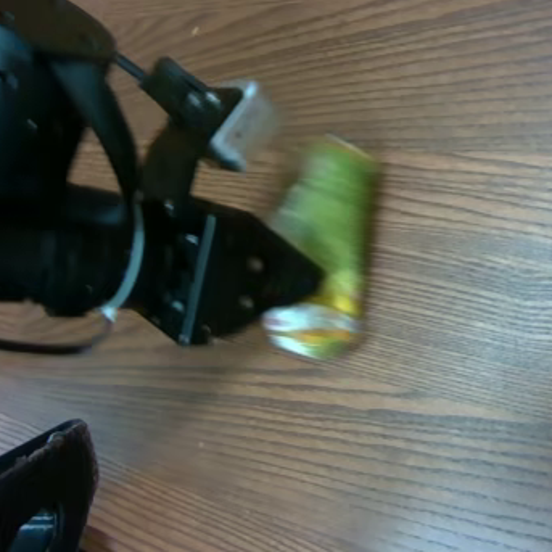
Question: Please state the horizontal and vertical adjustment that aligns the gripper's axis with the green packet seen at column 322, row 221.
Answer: 16 millimetres left / 50 millimetres down

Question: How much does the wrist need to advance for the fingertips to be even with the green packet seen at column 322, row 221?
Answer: 257 millimetres

